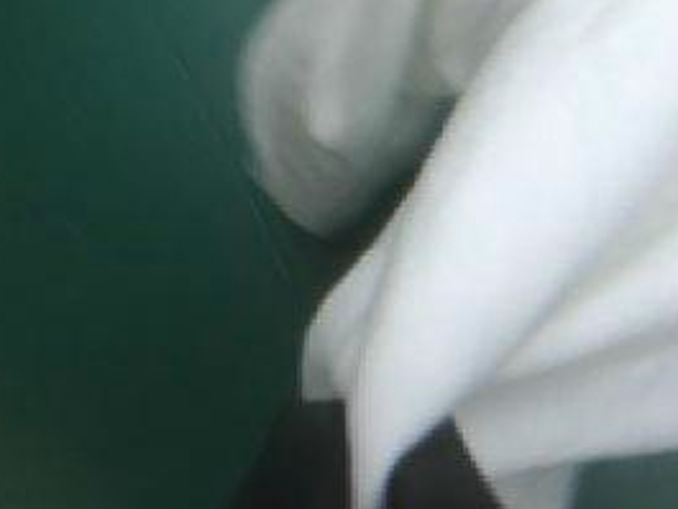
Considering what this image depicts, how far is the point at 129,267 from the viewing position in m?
0.33

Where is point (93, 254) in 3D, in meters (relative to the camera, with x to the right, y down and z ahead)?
(-0.063, 0.000, 0.326)

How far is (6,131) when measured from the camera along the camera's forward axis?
1.071 ft

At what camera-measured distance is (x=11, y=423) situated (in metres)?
0.33

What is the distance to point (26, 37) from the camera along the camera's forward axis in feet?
1.07

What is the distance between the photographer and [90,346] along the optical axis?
1.071ft

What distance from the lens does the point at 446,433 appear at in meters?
0.11

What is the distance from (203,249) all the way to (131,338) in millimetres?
29

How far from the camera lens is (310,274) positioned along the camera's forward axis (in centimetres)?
32.1

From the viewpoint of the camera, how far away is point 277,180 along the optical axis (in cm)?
31.7

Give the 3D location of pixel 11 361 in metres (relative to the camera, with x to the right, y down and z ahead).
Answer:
(-0.083, 0.027, 0.328)

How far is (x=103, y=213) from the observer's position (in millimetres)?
325

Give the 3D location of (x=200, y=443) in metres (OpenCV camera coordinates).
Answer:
(-0.035, 0.048, 0.325)

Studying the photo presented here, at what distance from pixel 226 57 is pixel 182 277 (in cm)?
5.7
